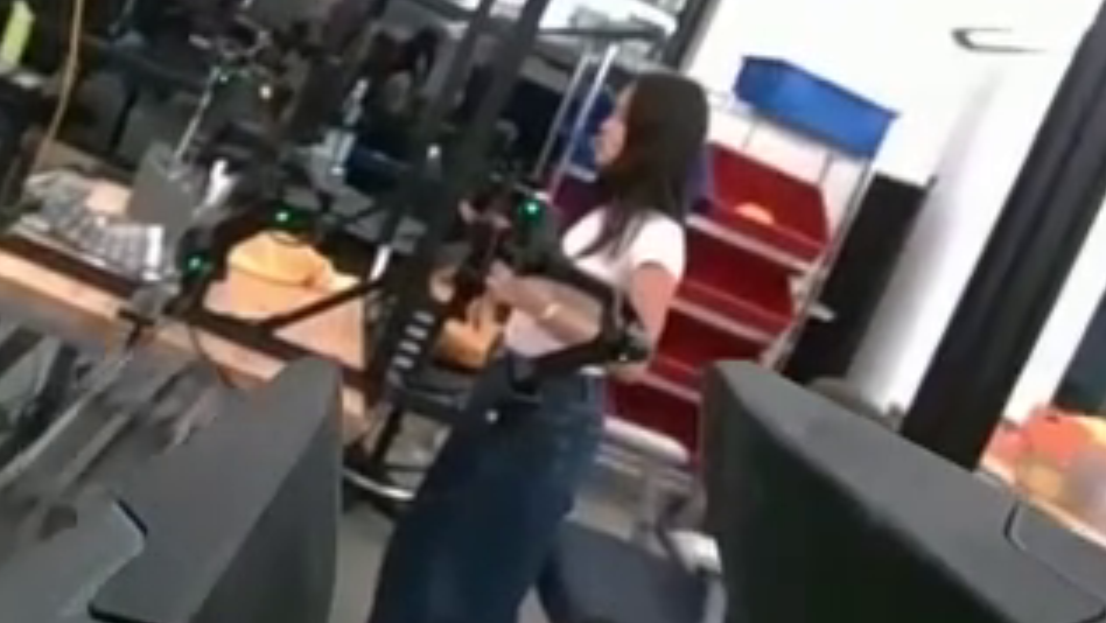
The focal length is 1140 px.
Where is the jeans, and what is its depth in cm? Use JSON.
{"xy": [477, 526], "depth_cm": 237.3}
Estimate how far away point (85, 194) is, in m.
2.302
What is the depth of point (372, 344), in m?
2.322
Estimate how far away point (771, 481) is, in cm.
8.7
